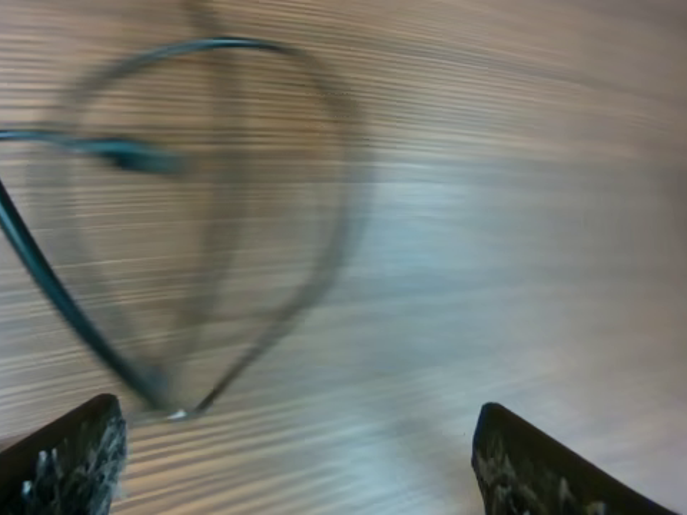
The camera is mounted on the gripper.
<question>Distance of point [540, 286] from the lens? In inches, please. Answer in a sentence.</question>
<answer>The distance between the lens and point [540, 286] is 12.8 in.</answer>
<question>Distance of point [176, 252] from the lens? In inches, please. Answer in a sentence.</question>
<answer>The distance between the lens and point [176, 252] is 7.9 in.</answer>
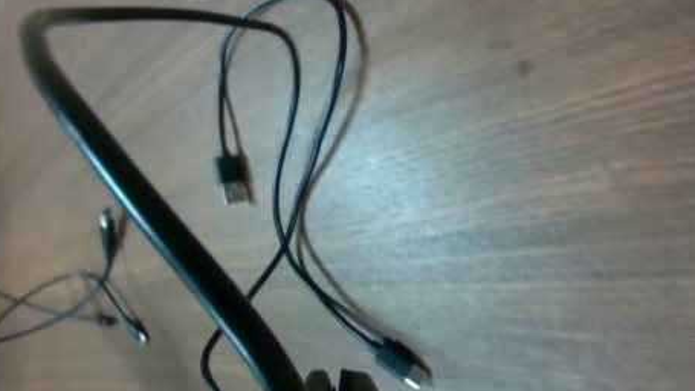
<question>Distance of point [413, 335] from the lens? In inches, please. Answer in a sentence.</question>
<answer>The distance between the lens and point [413, 335] is 8.2 in.</answer>
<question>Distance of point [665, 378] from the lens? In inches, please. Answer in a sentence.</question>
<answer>The distance between the lens and point [665, 378] is 5.8 in.</answer>
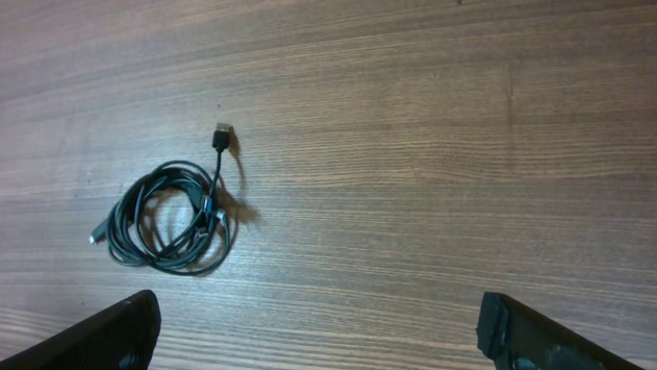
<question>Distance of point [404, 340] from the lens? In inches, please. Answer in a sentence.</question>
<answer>The distance between the lens and point [404, 340] is 9.8 in.</answer>
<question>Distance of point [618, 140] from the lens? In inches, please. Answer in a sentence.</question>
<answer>The distance between the lens and point [618, 140] is 9.8 in.</answer>
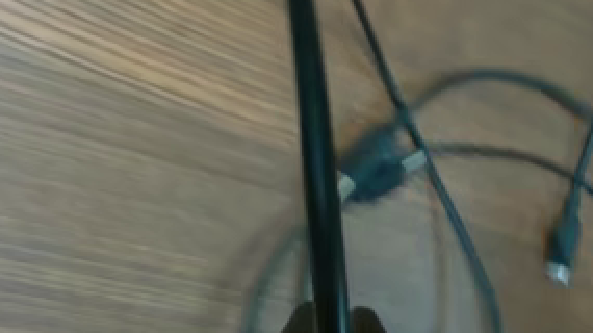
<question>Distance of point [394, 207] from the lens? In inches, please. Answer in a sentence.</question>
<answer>The distance between the lens and point [394, 207] is 11.2 in.</answer>
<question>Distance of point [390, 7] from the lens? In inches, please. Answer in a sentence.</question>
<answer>The distance between the lens and point [390, 7] is 10.9 in.</answer>
